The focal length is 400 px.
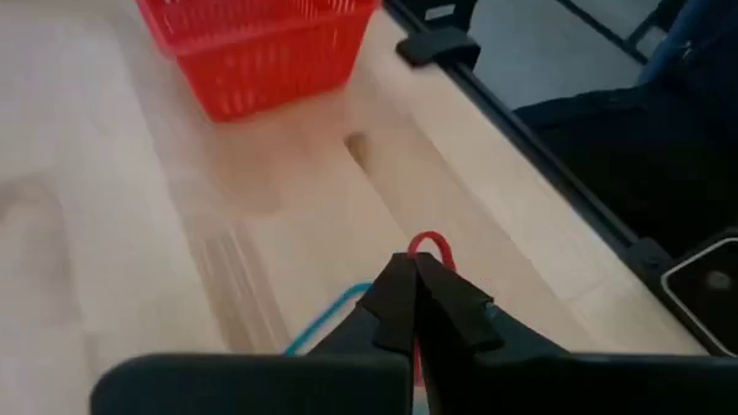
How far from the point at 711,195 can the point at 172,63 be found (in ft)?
1.846

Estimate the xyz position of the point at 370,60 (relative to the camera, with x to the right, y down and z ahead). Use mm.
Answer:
(1, -99, 270)

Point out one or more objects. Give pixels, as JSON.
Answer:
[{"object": "red band", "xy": [429, 244]}]

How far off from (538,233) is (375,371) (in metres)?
0.188

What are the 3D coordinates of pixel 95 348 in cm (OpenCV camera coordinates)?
(-10.7, 5.5, 15.6)

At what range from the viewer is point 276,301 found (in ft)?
0.565

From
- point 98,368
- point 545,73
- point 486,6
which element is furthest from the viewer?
point 486,6

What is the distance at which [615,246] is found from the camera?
20.0 centimetres

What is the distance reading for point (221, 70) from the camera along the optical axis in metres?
0.192

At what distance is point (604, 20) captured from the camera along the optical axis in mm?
1749

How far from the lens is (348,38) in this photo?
0.707ft

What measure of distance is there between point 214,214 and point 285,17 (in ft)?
0.567

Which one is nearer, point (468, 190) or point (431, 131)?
point (468, 190)

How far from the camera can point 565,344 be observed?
0.170m

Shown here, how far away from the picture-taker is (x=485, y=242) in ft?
0.643

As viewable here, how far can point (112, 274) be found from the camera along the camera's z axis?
0.173 m

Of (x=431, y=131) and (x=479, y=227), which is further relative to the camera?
(x=431, y=131)

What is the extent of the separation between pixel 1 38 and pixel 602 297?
379 mm
